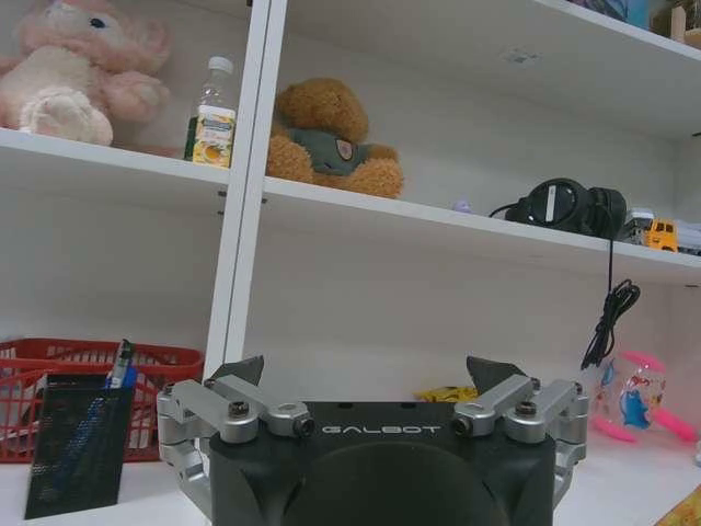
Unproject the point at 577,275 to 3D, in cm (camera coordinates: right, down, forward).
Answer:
(48.9, 2.0, 90.0)

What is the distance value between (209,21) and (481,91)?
52.1cm

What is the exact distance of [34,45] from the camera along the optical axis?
21.39 inches

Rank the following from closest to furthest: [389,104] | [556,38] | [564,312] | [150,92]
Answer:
1. [150,92]
2. [556,38]
3. [389,104]
4. [564,312]

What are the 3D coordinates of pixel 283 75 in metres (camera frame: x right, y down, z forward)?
(-0.108, -0.331, 0.739)

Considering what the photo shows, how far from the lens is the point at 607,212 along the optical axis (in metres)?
0.646

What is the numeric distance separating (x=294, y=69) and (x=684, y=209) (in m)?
0.913

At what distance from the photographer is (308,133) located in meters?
0.651

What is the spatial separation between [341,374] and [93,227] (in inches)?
17.91

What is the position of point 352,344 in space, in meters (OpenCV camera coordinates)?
(0.011, 0.138, 0.752)

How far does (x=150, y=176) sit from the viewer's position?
471 mm

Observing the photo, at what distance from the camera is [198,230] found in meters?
0.679

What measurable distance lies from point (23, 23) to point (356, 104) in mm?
458

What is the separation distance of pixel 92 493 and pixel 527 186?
86.5 cm

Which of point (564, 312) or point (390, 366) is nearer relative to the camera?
point (390, 366)

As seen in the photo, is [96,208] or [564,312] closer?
[96,208]

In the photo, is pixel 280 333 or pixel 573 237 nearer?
pixel 573 237

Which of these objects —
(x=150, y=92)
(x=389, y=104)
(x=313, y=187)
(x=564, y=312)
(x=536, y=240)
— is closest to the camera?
(x=313, y=187)

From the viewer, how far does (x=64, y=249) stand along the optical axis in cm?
62.2

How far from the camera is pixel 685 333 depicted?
0.934 metres

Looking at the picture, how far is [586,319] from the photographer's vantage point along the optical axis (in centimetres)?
90.6

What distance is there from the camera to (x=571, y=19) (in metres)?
0.635

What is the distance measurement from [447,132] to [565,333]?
48.3 centimetres
